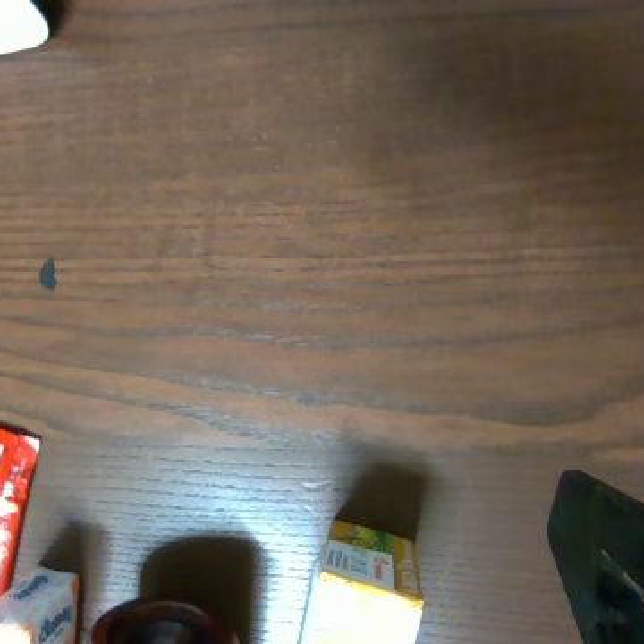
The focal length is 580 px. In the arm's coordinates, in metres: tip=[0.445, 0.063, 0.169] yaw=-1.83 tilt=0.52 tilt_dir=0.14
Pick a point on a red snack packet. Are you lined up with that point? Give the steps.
Red snack packet: pixel (6, 448)
Spot straight below the gripper: (329, 413)
Offset right in the image ≈ -0.165 m
Offset up in the image ≈ -0.023 m
Image right, in the arm's axes = (cos(yaw), sin(yaw)) = (cos(-1.83), sin(-1.83)) = (-0.256, -0.967)
Image up, in the arm's axes = (-sin(yaw), cos(yaw)) = (0.967, -0.256)
Move = offset right × image right + offset up × image up = -0.165 × (-0.256, -0.967) + (-0.023) × (0.967, -0.256) = (0.020, 0.165) m
New position = tip + move = (0.445, 0.063) + (0.020, 0.165) = (0.465, 0.228) m
Distance to move = √(0.020² + 0.165²) = 0.166 m
Lined up (within 0.02 m)? 0.166 ≥ 0.02, so no
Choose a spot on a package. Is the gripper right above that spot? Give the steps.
Package: pixel (364, 601)
Spot straight below the gripper: (329, 413)
Offset right in the image ≈ 0.017 m
Offset up in the image ≈ -0.062 m
Image right, in the arm's axes = (cos(yaw), sin(yaw)) = (cos(-1.83), sin(-1.83)) = (-0.256, -0.967)
Image up, in the arm's axes = (-sin(yaw), cos(yaw)) = (0.967, -0.256)
Move = offset right × image right + offset up × image up = 0.017 × (-0.256, -0.967) + (-0.062) × (0.967, -0.256) = (-0.064, -0.001) m
New position = tip + move = (0.445, 0.063) + (-0.064, -0.001) = (0.381, 0.062) m
Distance to move = √((-0.064)² + (-0.001)²) = 0.064 m
Lined up (within 0.02 m)? 0.064 ≥ 0.02, so no
